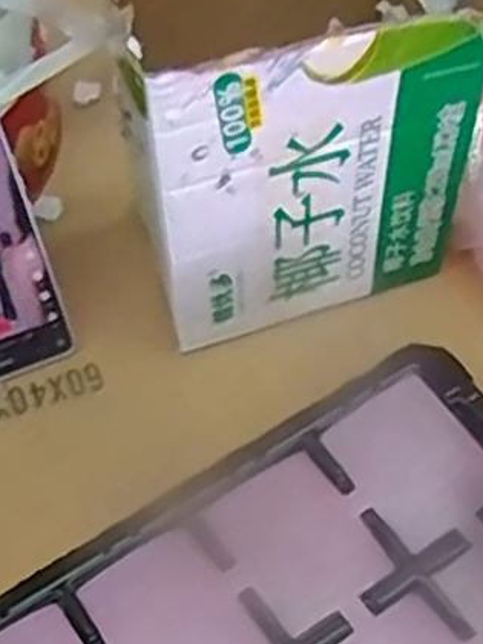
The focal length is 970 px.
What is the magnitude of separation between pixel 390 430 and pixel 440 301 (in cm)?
11.3

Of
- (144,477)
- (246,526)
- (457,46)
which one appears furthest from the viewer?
(144,477)

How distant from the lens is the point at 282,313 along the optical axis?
0.61m

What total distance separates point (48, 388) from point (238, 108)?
22.0 centimetres

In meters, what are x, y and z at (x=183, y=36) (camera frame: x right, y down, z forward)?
(-0.033, -0.164, 0.589)

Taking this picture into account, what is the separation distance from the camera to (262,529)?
1.754 ft

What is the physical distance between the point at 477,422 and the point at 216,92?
24.3 centimetres

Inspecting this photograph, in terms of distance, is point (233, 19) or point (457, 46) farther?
point (233, 19)

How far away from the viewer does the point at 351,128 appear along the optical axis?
511 millimetres

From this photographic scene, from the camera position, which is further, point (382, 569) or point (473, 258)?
point (473, 258)

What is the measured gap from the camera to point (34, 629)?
19.62 inches

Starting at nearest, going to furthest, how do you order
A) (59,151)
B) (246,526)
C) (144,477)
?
(246,526) < (144,477) < (59,151)

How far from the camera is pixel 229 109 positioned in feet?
1.55

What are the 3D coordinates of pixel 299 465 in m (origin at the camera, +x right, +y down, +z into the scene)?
(0.034, 0.083, 0.556)

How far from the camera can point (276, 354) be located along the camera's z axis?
2.086ft

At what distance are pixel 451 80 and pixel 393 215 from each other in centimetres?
9.5

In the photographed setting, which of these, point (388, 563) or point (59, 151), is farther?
point (59, 151)

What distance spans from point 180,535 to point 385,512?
0.12 m

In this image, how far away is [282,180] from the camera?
524 millimetres

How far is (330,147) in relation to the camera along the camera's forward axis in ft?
1.70

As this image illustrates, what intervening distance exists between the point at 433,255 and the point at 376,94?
0.14 metres

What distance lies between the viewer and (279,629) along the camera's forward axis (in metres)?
0.50

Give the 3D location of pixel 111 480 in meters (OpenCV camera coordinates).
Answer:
(-0.079, 0.096, 0.584)
